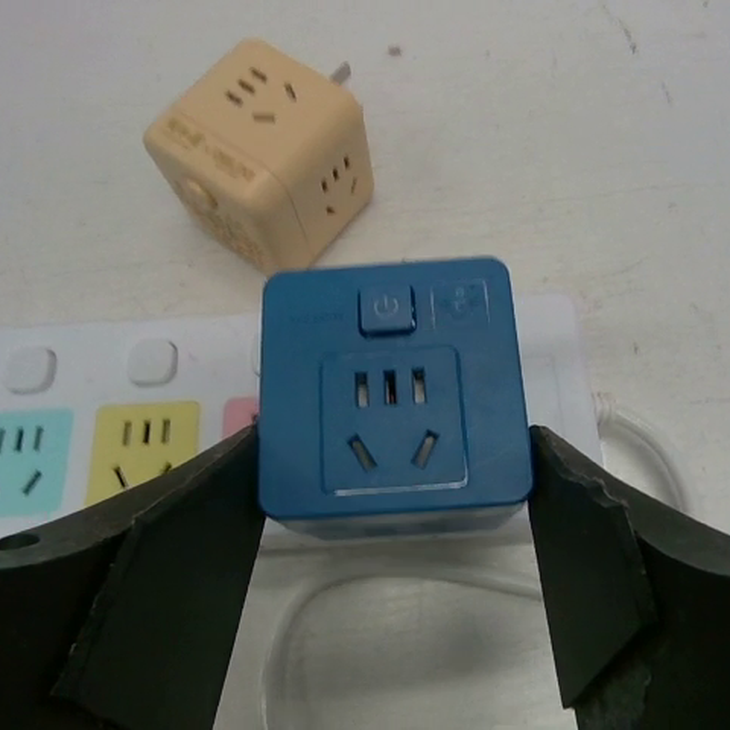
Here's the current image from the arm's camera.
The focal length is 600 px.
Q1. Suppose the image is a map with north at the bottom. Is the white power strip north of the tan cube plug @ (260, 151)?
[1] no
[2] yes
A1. 2

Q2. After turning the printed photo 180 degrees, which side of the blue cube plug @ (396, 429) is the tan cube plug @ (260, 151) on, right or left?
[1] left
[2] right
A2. 2

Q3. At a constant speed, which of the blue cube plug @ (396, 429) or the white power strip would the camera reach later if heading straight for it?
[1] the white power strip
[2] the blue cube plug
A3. 1

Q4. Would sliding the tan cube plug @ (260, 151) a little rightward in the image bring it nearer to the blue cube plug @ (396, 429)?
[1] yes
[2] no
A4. 1

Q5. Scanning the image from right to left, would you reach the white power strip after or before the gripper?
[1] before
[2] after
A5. 2

